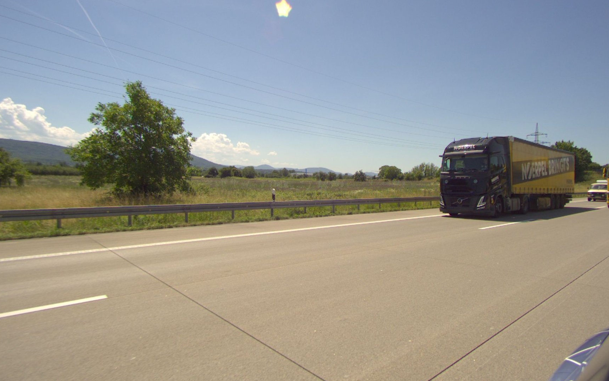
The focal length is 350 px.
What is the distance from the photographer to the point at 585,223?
13.7 metres

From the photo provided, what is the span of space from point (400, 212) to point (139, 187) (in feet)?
54.7

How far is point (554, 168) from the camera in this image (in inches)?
889

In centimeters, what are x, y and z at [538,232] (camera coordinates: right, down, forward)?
(740, 127, 1129)

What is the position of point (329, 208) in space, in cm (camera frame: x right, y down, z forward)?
(149, 105, 2141)

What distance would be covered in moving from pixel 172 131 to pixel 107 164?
5.08m

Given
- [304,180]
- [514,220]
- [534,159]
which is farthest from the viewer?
[304,180]

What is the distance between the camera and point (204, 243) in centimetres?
875

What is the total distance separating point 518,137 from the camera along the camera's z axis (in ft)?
59.5

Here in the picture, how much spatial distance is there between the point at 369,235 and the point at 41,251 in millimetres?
8154

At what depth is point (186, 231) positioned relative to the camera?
35.5 ft

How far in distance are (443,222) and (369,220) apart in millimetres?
2830

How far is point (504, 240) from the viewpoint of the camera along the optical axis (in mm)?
9313

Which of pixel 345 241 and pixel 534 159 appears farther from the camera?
pixel 534 159

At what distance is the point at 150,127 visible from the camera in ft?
76.4

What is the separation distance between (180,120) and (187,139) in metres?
2.91

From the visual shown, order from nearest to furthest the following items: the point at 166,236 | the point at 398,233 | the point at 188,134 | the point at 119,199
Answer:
the point at 166,236 < the point at 398,233 < the point at 119,199 < the point at 188,134

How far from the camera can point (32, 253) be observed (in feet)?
24.2

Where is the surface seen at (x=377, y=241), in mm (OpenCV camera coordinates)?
(1899, 1266, 9175)

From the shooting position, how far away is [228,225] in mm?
12439

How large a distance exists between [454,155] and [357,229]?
9120 mm

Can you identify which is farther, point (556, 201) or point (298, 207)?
point (556, 201)

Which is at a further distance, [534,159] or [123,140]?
[123,140]
